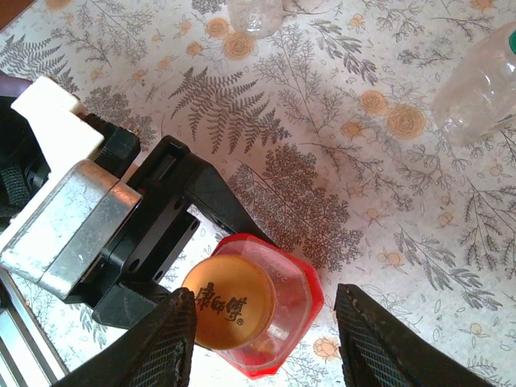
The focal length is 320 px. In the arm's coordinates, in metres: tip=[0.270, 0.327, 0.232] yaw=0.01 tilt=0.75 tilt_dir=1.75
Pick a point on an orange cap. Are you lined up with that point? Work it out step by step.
Orange cap: at (229, 302)
Where the gripper would land, going straight down: (266, 301)
Error right in the image ~ -0.012 m
Error up in the image ~ 0.000 m
Image right, in the arm's axes = (cos(yaw), sin(yaw)) = (cos(0.01), sin(0.01)) = (1.000, 0.010)
Image up, in the arm's axes = (-sin(yaw), cos(yaw)) = (-0.010, 1.000)
Move = error right * image right + error up * image up = -0.012 * (1.000, 0.010) + 0.000 * (-0.010, 1.000) = (-0.012, 0.000) m
Target = tip + move = (0.270, 0.327) + (-0.012, 0.000) = (0.258, 0.327) m
Distance to move = sqrt((-0.012)**2 + 0.000**2) = 0.012 m
Lined up (within 0.02 m)? 0.012 < 0.02, so yes
